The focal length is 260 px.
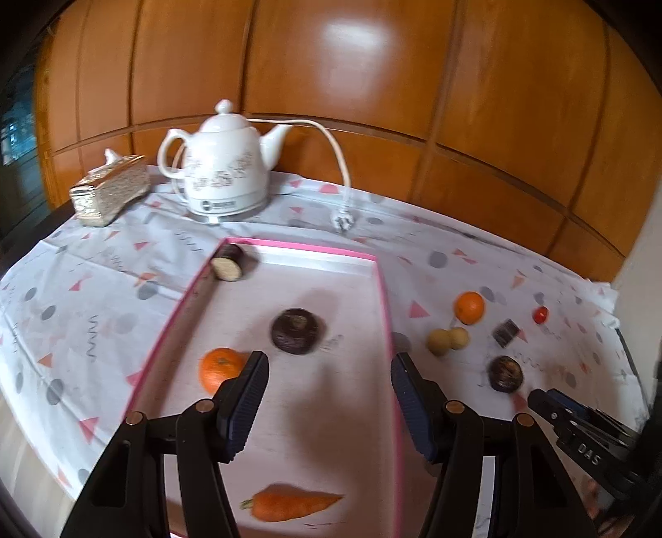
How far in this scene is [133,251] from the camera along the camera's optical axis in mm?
299

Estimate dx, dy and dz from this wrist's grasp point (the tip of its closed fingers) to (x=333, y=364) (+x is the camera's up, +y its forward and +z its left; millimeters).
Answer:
(-32, 85, -4)

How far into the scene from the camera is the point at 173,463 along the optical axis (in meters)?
0.125

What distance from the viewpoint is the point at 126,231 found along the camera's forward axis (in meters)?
0.337

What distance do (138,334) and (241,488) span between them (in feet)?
0.596

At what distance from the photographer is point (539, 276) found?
1.354 ft

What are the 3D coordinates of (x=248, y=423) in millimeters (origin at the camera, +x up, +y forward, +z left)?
(-50, 82, 30)

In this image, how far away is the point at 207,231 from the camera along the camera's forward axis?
347mm

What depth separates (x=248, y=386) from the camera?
0.091 m

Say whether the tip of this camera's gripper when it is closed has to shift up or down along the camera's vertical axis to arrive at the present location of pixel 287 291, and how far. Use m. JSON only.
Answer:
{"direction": "up", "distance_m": 0.032}

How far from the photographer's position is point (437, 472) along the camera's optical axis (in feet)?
0.490

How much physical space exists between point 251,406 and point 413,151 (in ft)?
1.612

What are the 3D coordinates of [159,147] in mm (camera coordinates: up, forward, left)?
(373, 483, 445)

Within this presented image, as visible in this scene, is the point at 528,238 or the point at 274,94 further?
the point at 528,238

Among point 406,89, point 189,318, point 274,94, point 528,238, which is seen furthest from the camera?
point 528,238

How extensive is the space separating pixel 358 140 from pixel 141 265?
42.7 cm

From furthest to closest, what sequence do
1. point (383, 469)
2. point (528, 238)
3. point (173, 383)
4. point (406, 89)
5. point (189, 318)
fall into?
1. point (528, 238)
2. point (406, 89)
3. point (189, 318)
4. point (173, 383)
5. point (383, 469)

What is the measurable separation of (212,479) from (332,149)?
51.4 centimetres

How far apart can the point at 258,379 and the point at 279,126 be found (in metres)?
0.394

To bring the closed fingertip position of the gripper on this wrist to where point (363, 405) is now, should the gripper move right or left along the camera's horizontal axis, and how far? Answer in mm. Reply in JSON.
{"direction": "right", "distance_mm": 28}

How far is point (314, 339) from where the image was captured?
0.214 metres

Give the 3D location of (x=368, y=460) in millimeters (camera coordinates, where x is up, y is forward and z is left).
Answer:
(-127, 154, -29)

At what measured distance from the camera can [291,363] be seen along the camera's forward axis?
21.1 centimetres

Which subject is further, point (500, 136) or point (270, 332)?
point (500, 136)

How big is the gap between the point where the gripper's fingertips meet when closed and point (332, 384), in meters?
0.083

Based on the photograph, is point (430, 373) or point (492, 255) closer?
point (430, 373)

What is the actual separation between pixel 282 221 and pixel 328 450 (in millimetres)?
330
